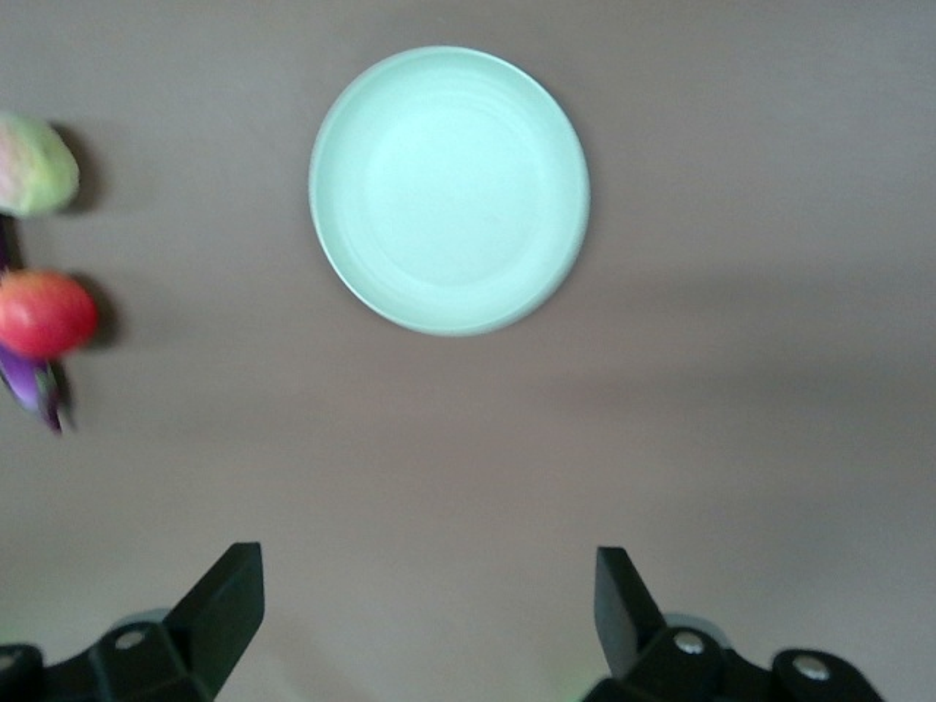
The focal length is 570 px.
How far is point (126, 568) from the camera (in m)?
0.637
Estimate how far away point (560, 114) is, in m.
0.436
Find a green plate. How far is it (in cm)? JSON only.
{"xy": [449, 174], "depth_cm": 47.3}
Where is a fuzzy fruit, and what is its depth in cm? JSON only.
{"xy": [47, 310], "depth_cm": 48.5}
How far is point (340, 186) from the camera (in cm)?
47.6
